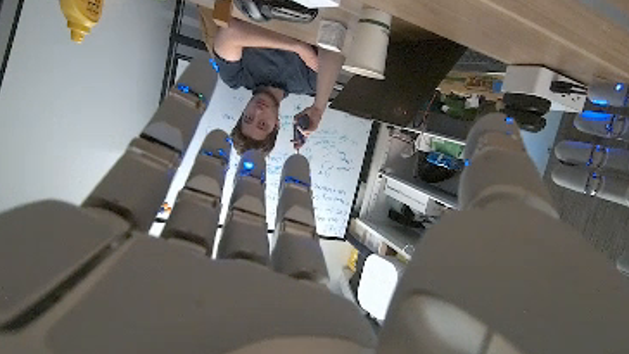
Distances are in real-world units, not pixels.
point (242,73) / point (581,82) distance: 4.0 ft
estimated depth of point (228,90): 6.3 ft
point (292,76) ↔ point (95,139) distance: 3.6 ft
